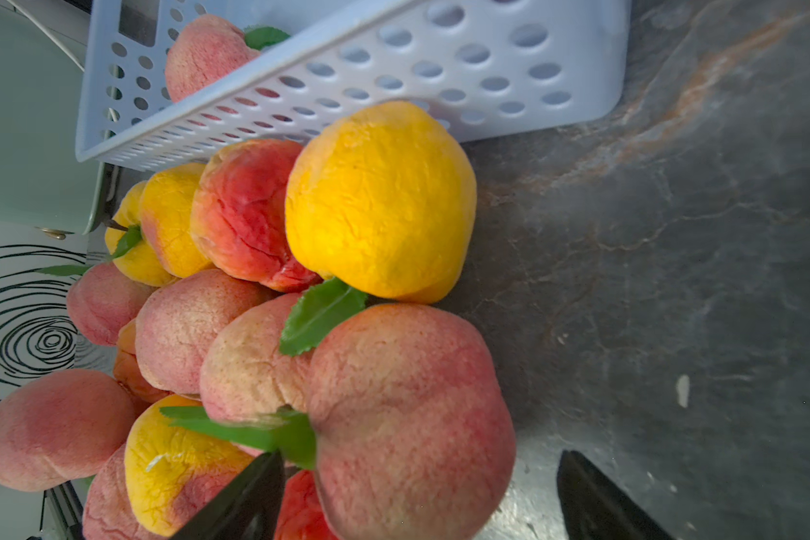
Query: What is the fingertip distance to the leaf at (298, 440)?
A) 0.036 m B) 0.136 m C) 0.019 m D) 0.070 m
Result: A
